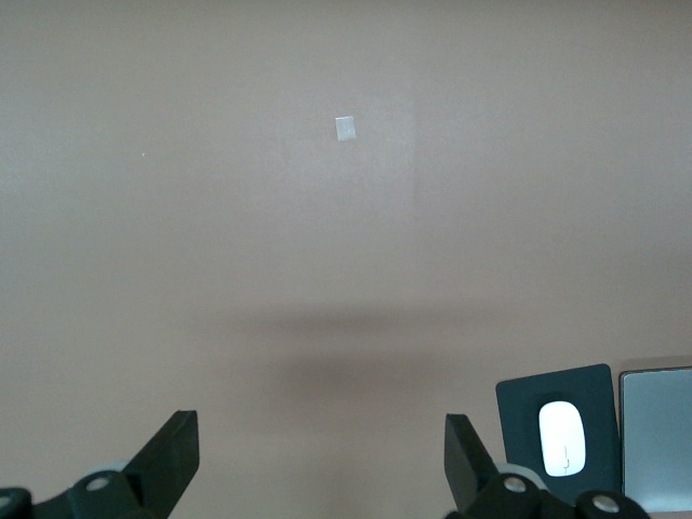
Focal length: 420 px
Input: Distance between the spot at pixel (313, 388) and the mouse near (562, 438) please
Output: around 35.3cm
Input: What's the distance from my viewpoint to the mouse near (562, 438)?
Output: around 57.4cm
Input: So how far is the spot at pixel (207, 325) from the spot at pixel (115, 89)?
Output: around 34.6cm
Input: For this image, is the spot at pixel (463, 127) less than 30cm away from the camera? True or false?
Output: false
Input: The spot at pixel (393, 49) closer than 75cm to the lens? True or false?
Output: true
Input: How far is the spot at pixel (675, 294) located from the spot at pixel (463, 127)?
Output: around 36.9cm
